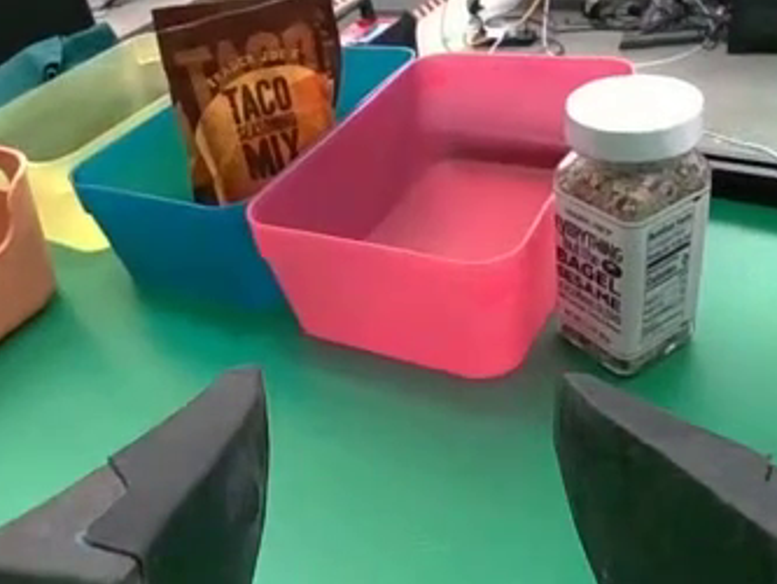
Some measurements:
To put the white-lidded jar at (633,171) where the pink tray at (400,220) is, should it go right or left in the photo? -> Left
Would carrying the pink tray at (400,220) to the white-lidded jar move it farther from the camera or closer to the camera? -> Closer
